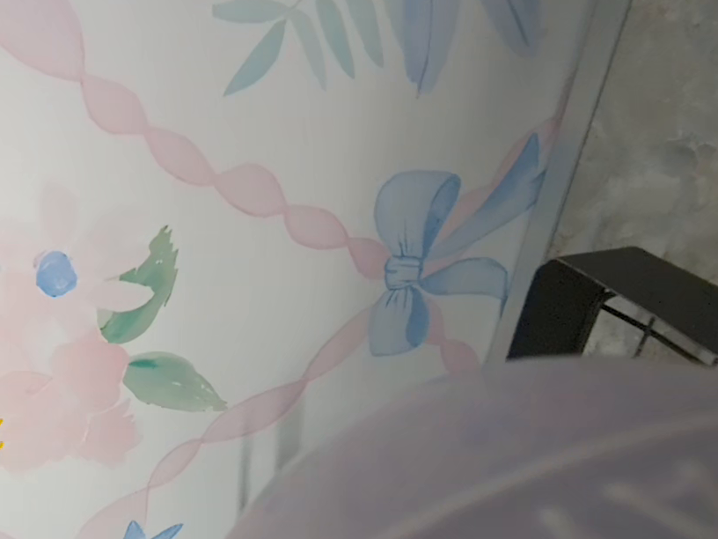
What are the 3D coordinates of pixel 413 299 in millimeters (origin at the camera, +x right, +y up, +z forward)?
(35, -23, 483)

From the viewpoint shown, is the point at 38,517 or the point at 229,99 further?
the point at 38,517

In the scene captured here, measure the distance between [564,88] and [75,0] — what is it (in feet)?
1.03

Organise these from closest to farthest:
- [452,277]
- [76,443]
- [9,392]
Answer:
[9,392] → [76,443] → [452,277]

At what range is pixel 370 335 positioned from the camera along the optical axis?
0.48 metres

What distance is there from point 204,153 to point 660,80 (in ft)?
0.83

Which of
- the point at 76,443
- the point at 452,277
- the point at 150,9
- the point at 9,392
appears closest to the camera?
the point at 150,9

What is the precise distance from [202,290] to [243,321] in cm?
4.1

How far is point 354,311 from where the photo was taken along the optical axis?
0.47 m

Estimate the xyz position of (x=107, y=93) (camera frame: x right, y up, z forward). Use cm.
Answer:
(-14.3, 9.5, 32.4)

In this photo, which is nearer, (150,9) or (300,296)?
(150,9)

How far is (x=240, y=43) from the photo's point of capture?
1.143 ft

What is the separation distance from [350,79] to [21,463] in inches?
13.57

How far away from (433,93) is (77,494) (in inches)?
14.90

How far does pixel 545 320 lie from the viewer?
1.270 feet

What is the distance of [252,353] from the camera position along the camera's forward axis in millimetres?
442

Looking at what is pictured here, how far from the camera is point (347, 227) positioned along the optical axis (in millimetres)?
431

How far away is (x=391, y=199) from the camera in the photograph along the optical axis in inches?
17.23

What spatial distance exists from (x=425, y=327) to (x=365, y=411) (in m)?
0.08

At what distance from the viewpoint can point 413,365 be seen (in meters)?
0.51

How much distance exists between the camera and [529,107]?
1.478 ft

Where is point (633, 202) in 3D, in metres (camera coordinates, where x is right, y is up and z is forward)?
(0.149, 0.033, 0.409)
